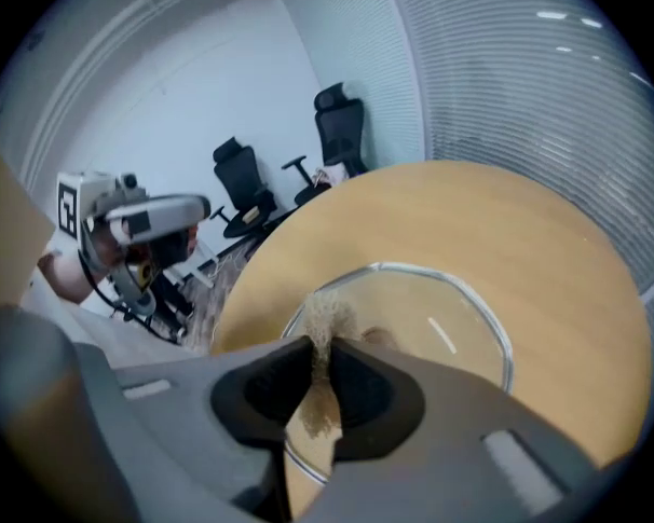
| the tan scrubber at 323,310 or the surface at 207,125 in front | tan scrubber at 323,310 |
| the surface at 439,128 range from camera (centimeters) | 54.6 |
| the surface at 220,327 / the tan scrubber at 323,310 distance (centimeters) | 30.1 |
